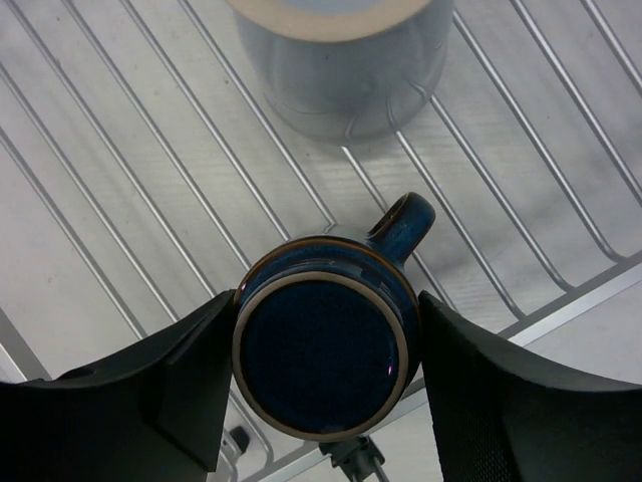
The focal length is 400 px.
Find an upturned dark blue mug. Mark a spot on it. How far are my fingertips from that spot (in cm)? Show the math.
Where the fingertips would meet: pixel (325, 294), depth ≈ 14.9 cm
Upturned dark blue mug: pixel (324, 352), depth ≈ 11.5 cm
Forward = object depth − fingertip depth = 11.5 − 14.9 = -3.4 cm
Right of the fingertips ≈ 0.0 cm
Down from the fingertips ≈ 1.3 cm
Total distance = √(forward² + right² + down²) = √((-3.4)² + 0.0² + 1.3²) = 3.6 cm
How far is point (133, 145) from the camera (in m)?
0.240
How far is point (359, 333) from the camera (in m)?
0.113
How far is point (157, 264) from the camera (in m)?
0.249
